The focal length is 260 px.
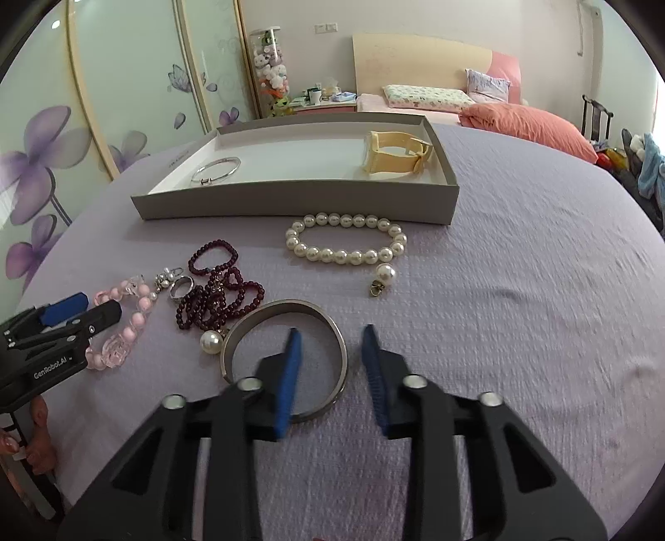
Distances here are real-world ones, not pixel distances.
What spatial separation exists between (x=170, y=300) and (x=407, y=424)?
0.17 m

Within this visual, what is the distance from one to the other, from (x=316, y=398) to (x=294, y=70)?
7.658ft

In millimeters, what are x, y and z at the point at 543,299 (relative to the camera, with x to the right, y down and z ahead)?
(142, 20, 128)

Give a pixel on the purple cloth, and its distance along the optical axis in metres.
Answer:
(520, 291), 0.135 metres

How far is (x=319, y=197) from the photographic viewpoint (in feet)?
0.60

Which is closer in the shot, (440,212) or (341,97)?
(440,212)

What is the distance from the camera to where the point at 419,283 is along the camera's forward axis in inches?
5.89

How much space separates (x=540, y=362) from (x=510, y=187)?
198 millimetres

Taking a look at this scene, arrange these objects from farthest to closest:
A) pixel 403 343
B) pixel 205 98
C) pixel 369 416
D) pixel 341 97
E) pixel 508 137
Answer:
pixel 341 97 > pixel 205 98 > pixel 508 137 > pixel 403 343 > pixel 369 416

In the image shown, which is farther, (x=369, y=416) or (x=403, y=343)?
(x=403, y=343)

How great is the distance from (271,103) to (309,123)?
1.91 metres

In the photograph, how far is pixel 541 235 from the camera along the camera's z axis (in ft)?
0.55

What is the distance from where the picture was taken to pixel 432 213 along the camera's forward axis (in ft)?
0.57

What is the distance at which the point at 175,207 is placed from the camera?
21.7 centimetres

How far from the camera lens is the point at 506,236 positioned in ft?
0.56

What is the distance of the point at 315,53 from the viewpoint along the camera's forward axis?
1.53 metres

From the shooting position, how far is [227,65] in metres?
1.30

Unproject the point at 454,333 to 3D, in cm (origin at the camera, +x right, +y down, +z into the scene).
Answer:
(6.6, 3.4, 12.5)
